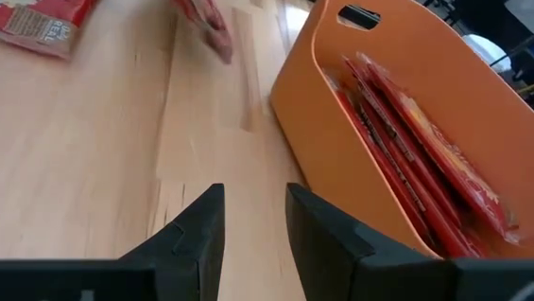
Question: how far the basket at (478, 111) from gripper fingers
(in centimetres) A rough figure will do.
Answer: 28 centimetres

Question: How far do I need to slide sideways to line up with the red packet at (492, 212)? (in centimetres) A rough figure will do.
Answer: right 17 centimetres

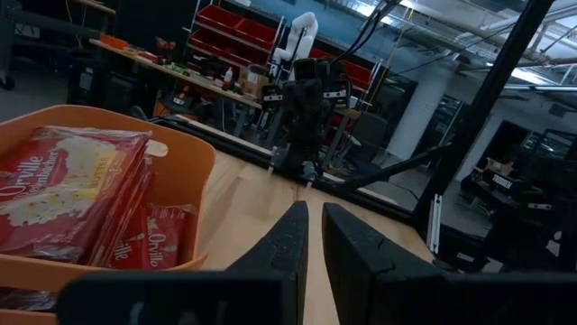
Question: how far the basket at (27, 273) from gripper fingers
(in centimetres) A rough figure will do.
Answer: 16 centimetres

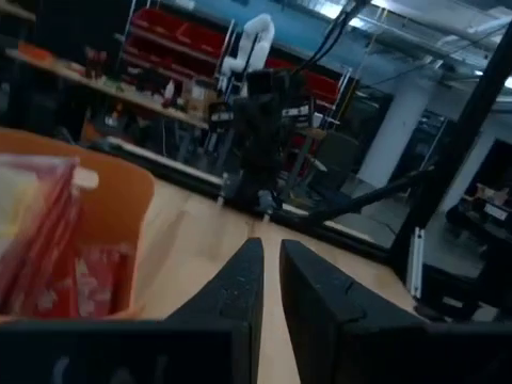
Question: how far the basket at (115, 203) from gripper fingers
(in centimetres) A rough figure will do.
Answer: 33 centimetres

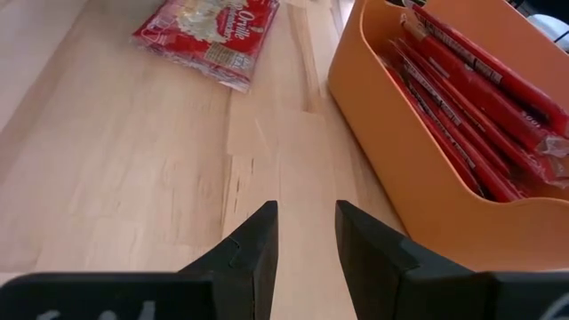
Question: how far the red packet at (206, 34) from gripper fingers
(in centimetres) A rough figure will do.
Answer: 24 centimetres

